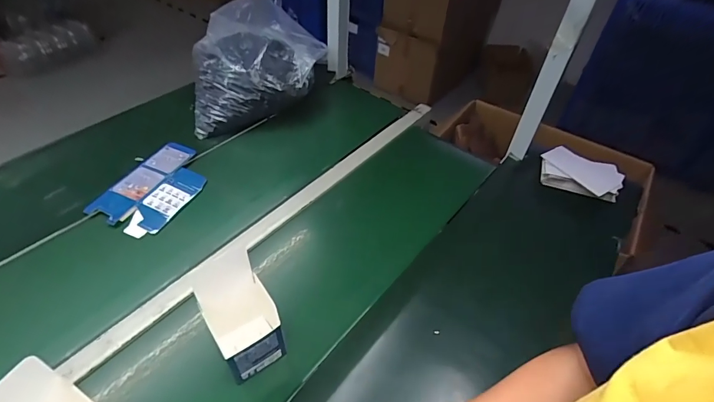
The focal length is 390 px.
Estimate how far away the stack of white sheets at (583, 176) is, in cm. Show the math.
Opposite edges: (541, 156), (624, 179)
True size ≈ 20.4 cm
Size in the image = √((624 − 541)² + (179 − 156)²) = 86 px
Depth = focal length × true size ÷ size in the image = 390 × 20.4 ÷ 86 = 92.5 cm
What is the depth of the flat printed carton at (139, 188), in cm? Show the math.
Opposite edges: (107, 222), (196, 153)
True size ≈ 23.8 cm
Size in the image = √((196 − 107)² + (222 − 153)²) = 113 px
Depth = focal length × true size ÷ size in the image = 390 × 23.8 ÷ 113 = 82.1 cm
